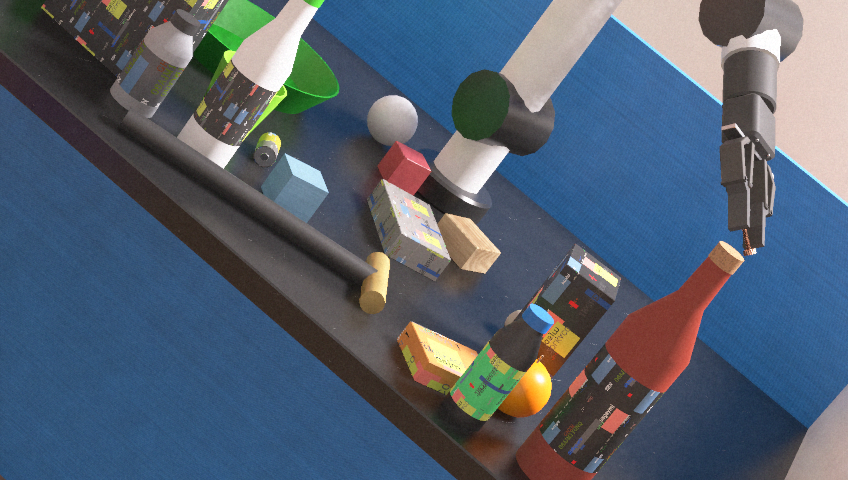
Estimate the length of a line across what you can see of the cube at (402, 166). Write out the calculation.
True size ≈ 6.0 cm
Opposite edges: (386, 154), (423, 181)
Size in pixels = sqrt((423 - 386)^2 + (181 - 154)^2) = 46 px
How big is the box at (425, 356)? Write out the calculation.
True size ≈ 7.5 cm
Opposite edges: (399, 344), (462, 374)
Size in pixels = sqrt((462 - 399)^2 + (374 - 344)^2) = 70 px
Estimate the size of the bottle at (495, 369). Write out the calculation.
True size ≈ 14.4 cm
Opposite edges: (455, 421), (544, 310)
Size in pixels = sqrt((544 - 455)^2 + (421 - 310)^2) = 142 px
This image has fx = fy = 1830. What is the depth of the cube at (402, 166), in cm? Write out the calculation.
Depth = focal length * true size / size in pixels = 1830 * 6.0 / 46 = 238.7 cm
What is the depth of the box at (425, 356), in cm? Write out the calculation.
Depth = focal length * true size / size in pixels = 1830 * 7.5 / 70 = 196.1 cm
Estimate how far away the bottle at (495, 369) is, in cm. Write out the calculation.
Depth = focal length * true size / size in pixels = 1830 * 14.4 / 142 = 185.6 cm
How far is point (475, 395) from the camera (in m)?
1.810
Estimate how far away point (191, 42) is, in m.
1.951
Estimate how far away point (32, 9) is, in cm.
202.4
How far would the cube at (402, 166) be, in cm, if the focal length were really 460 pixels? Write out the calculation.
Depth = focal length * true size / size in pixels = 460 * 6.0 / 46 = 60.0 cm
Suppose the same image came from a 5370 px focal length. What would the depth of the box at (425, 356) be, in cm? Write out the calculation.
Depth = focal length * true size / size in pixels = 5370 * 7.5 / 70 = 575.4 cm
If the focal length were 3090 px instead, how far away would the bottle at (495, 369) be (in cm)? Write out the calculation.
Depth = focal length * true size / size in pixels = 3090 * 14.4 / 142 = 313.4 cm
